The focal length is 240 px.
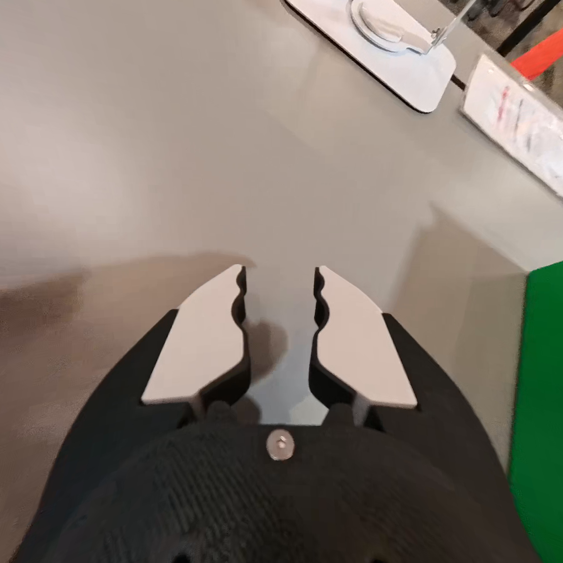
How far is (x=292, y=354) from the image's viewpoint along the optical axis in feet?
0.52

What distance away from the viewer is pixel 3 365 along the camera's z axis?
0.12m

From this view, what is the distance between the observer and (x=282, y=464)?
0.05 m

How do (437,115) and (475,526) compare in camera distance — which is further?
(437,115)

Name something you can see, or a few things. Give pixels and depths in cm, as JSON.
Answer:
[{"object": "grey table", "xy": [183, 137], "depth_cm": 17.8}, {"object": "green bin", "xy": [542, 396], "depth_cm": 18.6}]

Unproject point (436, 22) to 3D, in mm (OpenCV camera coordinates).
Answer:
(237, -396, 360)

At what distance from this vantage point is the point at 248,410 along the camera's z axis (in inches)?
5.54

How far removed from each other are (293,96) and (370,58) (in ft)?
0.44

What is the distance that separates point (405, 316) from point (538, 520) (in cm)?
14.7

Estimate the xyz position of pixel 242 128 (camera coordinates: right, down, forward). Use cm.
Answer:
(-3.2, -12.8, 19.7)

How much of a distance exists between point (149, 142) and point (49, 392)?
0.16 metres

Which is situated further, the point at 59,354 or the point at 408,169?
the point at 408,169

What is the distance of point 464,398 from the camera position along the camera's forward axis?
0.06 metres

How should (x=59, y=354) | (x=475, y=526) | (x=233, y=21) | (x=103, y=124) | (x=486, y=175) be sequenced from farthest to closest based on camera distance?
(x=486, y=175) > (x=233, y=21) > (x=103, y=124) > (x=59, y=354) > (x=475, y=526)

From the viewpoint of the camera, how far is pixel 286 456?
50mm

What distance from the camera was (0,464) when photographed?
0.346ft

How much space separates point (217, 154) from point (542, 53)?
3.06 meters

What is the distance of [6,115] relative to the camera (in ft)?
0.48
